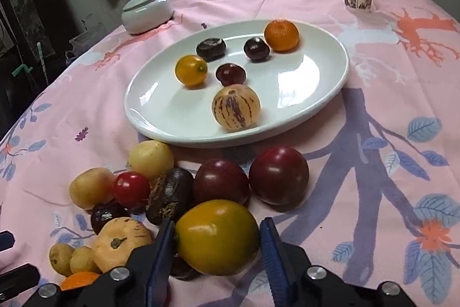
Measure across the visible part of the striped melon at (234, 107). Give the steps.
True span: about 4.1 cm
Edges: (212, 113), (259, 101)
Apparent span = sqrt((259 - 212)^2 + (113 - 101)^2) = 49 px
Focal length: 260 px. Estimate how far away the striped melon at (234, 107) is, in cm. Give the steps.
Depth = focal length * true span / apparent span = 260 * 4.1 / 49 = 21.8 cm
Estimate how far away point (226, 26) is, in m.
0.351
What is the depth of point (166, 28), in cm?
52.9
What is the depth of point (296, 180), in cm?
15.7
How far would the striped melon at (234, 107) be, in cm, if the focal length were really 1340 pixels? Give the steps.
Depth = focal length * true span / apparent span = 1340 * 4.1 / 49 = 112.1 cm
